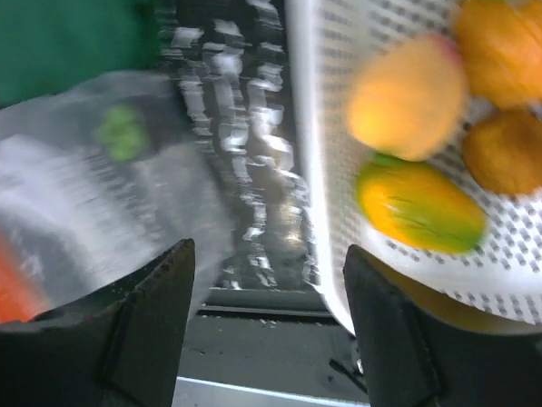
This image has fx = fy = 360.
Would you say point (52, 153) is behind point (237, 60), depth-wise, from the camera's view? Answer yes or no. No.
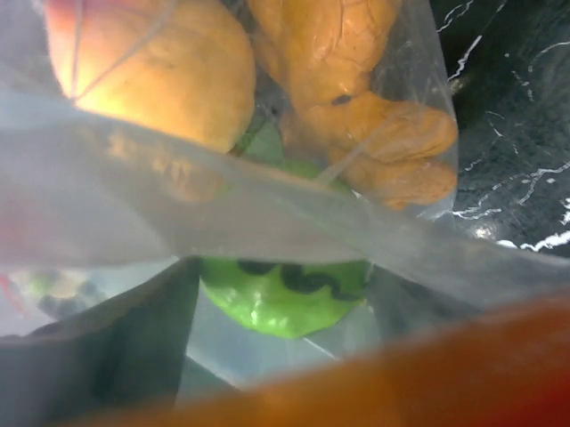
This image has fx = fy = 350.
Would you say point (498, 123) is behind point (267, 310), depth-wise, from the camera's view? Answer yes or no. Yes.
